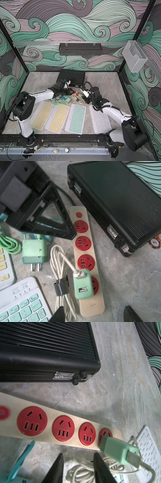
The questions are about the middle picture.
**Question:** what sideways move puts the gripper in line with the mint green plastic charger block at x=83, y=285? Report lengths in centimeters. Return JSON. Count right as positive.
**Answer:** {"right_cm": -1.4}

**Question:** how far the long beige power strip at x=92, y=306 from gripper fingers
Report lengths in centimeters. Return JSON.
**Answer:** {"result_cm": 10.3}

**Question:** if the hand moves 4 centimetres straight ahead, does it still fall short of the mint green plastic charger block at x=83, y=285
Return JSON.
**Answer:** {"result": true}

